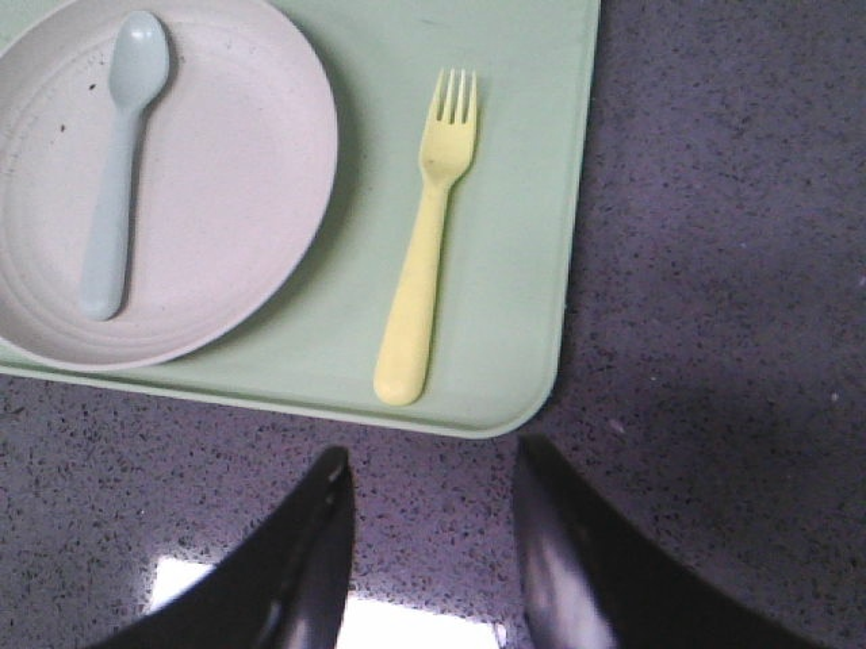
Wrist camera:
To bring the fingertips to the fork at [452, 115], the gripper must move 1 centimeter right, 5 centimeters up and 24 centimeters forward.
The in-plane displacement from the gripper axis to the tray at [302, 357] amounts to 6 centimeters left and 6 centimeters down.
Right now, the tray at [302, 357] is 20 centimeters from the gripper tips.
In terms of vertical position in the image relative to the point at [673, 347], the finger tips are further down.
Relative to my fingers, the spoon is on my left.
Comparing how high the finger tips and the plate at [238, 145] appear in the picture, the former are lower.
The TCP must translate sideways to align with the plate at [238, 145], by 10 centimeters left.
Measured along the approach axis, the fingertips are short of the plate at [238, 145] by 24 centimeters.
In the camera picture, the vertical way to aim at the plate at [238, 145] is up.
